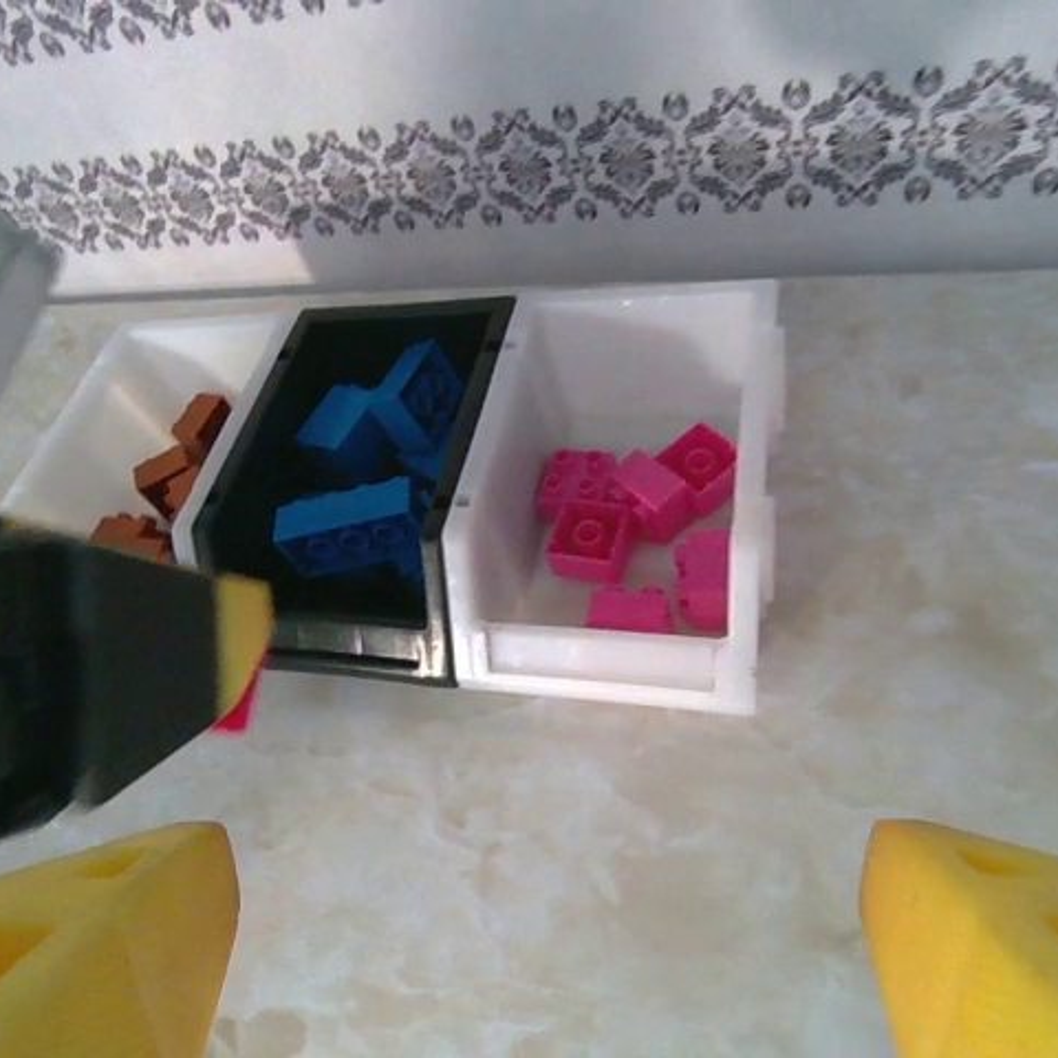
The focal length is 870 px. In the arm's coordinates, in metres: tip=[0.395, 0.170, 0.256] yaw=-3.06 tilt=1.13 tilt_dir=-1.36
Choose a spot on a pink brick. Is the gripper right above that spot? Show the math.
Pink brick: at (660, 497)
Spot straight below the gripper: below the image
Gap right in the image ≈ -0.002 m
Gap up in the image ≈ 0.219 m
Image right, in the arm's axes = (cos(yaw), sin(yaw)) = (cos(-3.06), sin(-3.06)) = (-0.997, -0.082)
Image up, in the arm's axes = (-sin(yaw), cos(yaw)) = (0.082, -0.997)
Move = gap right × image right + gap up × image up = -0.002 × (-0.997, -0.082) + 0.219 × (0.082, -0.997) = (0.020, -0.218) m
Target = tip + move = (0.395, 0.170) + (0.020, -0.218) = (0.415, -0.048) m
Distance to move = √(0.020² + (-0.218)²) = 0.219 m
Lined up (within 0.02 m)? 0.219 ≥ 0.02, so no
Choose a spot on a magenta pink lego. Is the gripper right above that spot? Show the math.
Magenta pink lego: at (699, 457)
Spot straight below the gripper: below the image
Gap right in the image ≈ 0.017 m
Gap up in the image ≈ 0.248 m
Image right, in the arm's axes = (cos(yaw), sin(yaw)) = (cos(-3.06), sin(-3.06)) = (-0.997, -0.082)
Image up, in the arm's axes = (-sin(yaw), cos(yaw)) = (0.082, -0.997)
Move = gap right × image right + gap up × image up = 0.017 × (-0.997, -0.082) + 0.248 × (0.082, -0.997) = (0.003, -0.249) m
Target = tip + move = (0.395, 0.170) + (0.003, -0.249) = (0.398, -0.079) m
Distance to move = √(0.003² + (-0.249)²) = 0.249 m
Lined up (within 0.02 m)? 0.249 ≥ 0.02, so no
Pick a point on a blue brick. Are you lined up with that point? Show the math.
Blue brick: at (419, 395)
Spot straight below the gripper: below the image
Gap right in the image ≈ -0.110 m
Gap up in the image ≈ 0.287 m
Image right, in the arm's axes = (cos(yaw), sin(yaw)) = (cos(-3.06), sin(-3.06)) = (-0.997, -0.082)
Image up, in the arm's axes = (-sin(yaw), cos(yaw)) = (0.082, -0.997)
Move = gap right × image right + gap up × image up = -0.110 × (-0.997, -0.082) + 0.287 × (0.082, -0.997) = (0.133, -0.277) m
Target = tip + move = (0.395, 0.170) + (0.133, -0.277) = (0.528, -0.107) m
Distance to move = √(0.133² + (-0.277)²) = 0.307 m
Lined up (within 0.02 m)? 0.307 ≥ 0.02, so no
